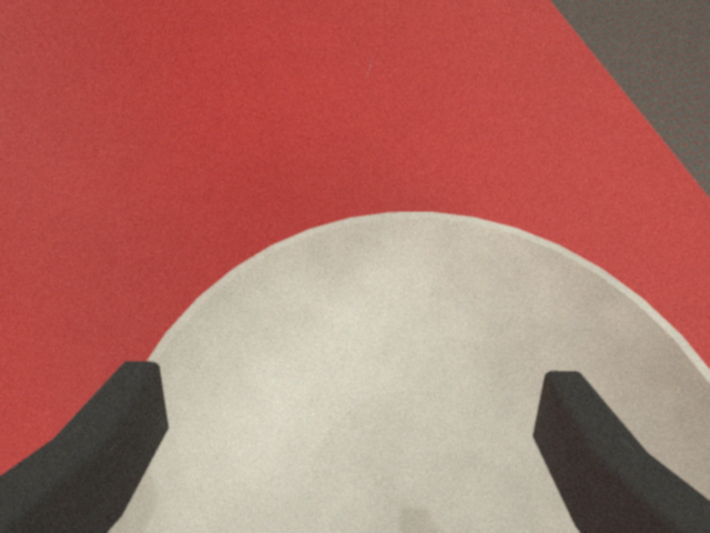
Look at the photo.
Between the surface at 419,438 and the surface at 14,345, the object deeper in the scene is the surface at 14,345.
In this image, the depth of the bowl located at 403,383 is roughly 19.4 centimetres.
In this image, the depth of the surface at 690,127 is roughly 163.2 centimetres.
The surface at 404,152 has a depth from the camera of 27.7 centimetres.
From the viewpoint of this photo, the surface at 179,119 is 30.1 centimetres away.
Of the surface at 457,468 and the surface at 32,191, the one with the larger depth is the surface at 32,191.
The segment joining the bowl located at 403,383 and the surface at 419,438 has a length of 2.1 centimetres.
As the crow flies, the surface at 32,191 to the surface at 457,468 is 25.7 centimetres.
